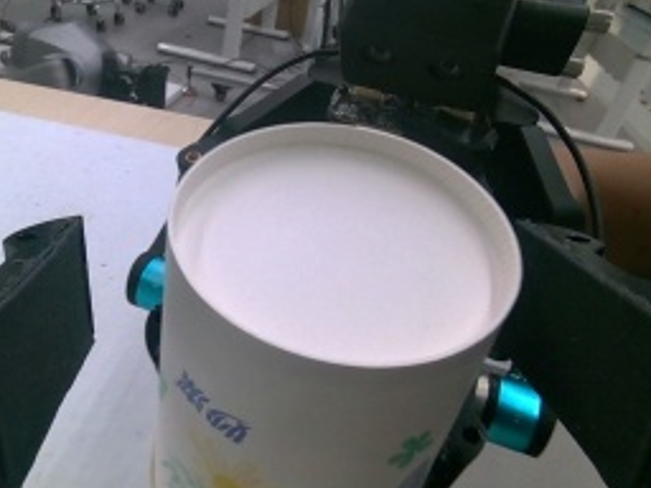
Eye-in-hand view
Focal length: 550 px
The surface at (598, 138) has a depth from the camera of 2815 mm.
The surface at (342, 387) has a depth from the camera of 62 mm.
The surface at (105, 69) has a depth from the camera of 1777 mm.
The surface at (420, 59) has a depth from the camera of 142 mm.
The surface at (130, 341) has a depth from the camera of 269 mm.
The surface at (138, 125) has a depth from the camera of 496 mm.
